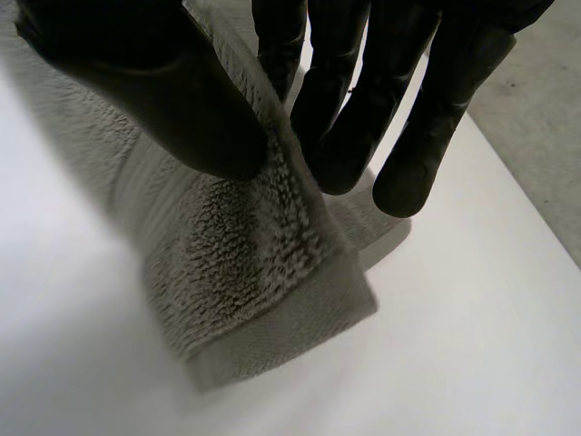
> How far does the camera sit from the table at (454, 345)? Answer in inches. Leave out the unit.
14.0
> Give the 3D distance separating the spot at pixel (548, 320) and the table at (454, 345). Answer in inches. Leave out the unit.
7.8
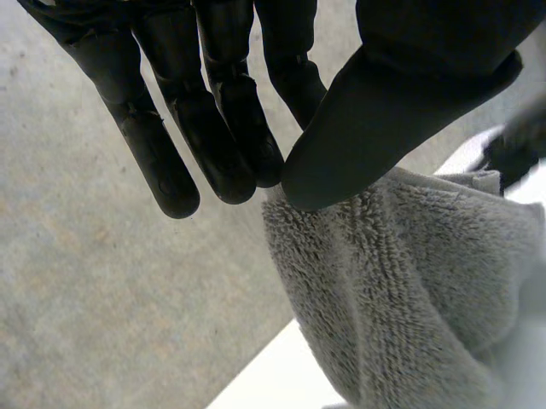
> How far does the camera sit from the spot at pixel (202, 182)? Answer in inches. Leave out the unit.
29.2
> Give the 3D distance separating the spot at pixel (202, 182) and the spot at pixel (95, 153). Answer in inches. Leave out the unit.
8.8
